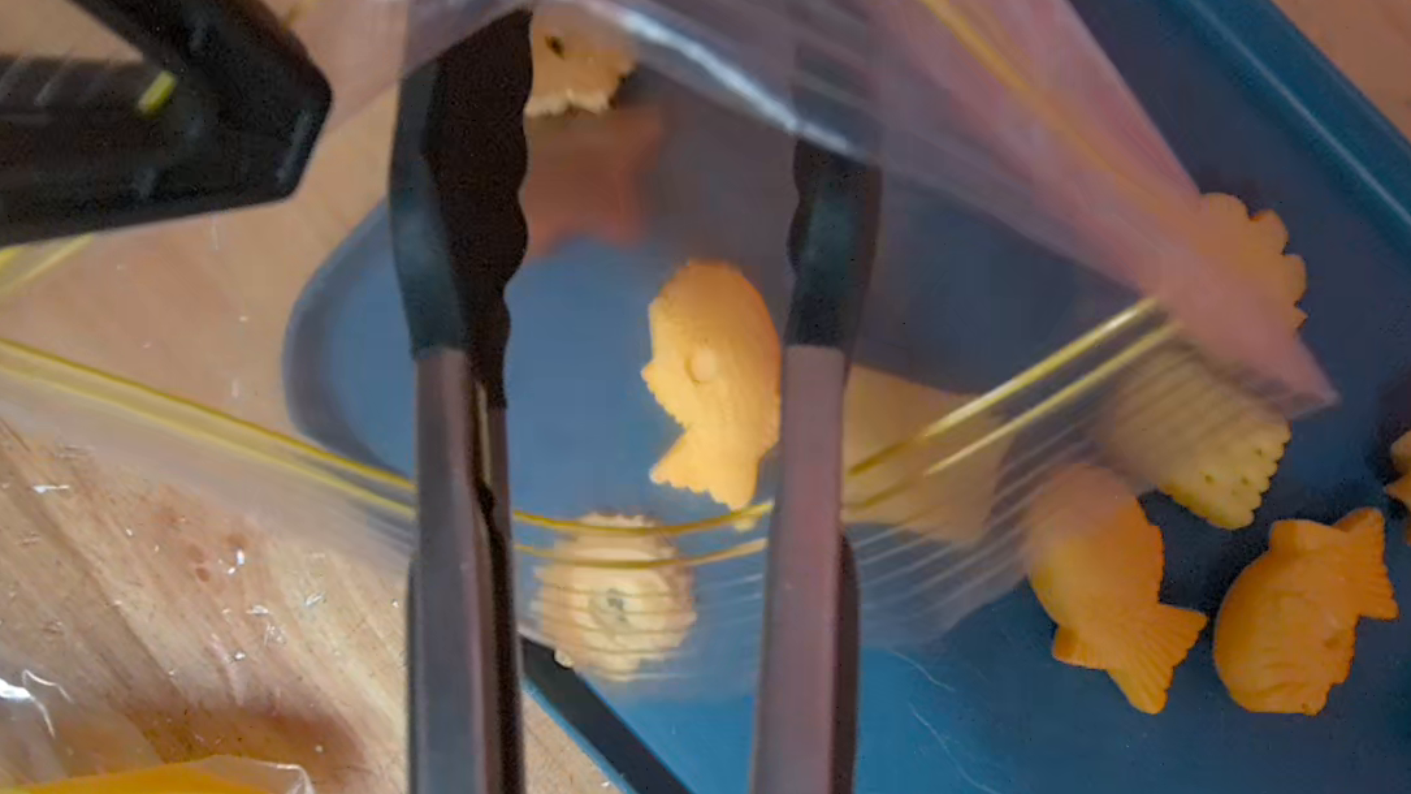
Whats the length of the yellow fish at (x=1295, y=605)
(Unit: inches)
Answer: 2.5 in
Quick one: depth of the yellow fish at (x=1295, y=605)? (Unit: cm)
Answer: 22.5 cm
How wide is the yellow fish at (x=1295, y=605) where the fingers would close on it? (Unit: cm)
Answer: 3.2 cm
